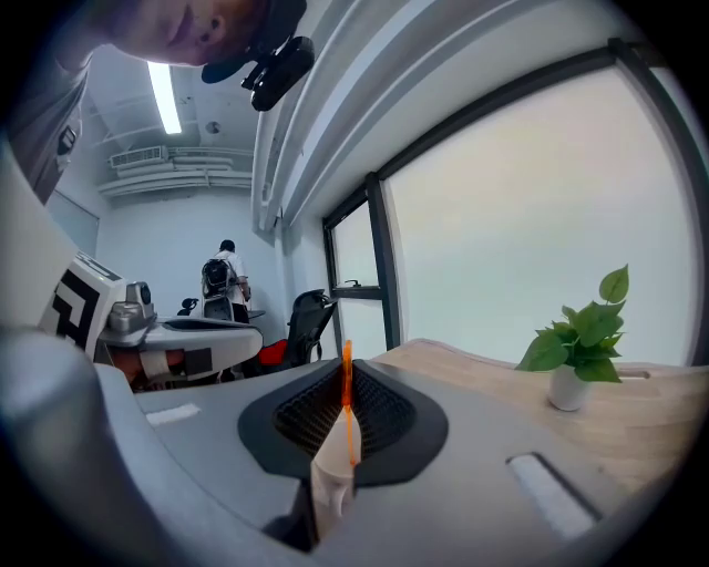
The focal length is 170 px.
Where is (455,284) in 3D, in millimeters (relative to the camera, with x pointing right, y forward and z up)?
(526, 797, -18)

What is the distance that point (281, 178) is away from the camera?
4.102 feet

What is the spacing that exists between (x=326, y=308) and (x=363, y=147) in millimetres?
1075

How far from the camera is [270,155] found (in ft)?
6.816

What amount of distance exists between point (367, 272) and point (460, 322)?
0.800 metres

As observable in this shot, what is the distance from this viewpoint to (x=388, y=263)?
3.656ft

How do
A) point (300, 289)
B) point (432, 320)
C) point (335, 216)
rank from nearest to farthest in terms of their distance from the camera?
point (432, 320)
point (335, 216)
point (300, 289)

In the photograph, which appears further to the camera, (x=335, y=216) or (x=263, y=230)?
(x=263, y=230)

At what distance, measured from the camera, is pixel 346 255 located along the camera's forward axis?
5.342 ft

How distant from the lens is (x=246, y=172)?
1.925m

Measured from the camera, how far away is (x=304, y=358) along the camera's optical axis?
3.771 feet

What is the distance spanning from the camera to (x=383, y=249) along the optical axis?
3.616 feet

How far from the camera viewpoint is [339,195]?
4.522ft

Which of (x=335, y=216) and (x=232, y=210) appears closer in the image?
(x=335, y=216)

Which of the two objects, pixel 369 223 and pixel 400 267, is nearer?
pixel 400 267

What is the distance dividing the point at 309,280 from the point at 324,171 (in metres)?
1.062

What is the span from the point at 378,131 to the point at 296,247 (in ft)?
5.386

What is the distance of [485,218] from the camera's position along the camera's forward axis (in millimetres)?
618

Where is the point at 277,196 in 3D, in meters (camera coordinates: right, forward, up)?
(-0.787, 1.511, 0.856)

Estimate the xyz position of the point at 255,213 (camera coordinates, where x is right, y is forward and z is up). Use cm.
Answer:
(-121.0, 178.3, 82.2)

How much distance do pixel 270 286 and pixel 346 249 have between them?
146.2 centimetres

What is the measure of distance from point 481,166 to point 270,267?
263.6 centimetres

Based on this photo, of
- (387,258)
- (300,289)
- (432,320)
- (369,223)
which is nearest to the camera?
(432,320)
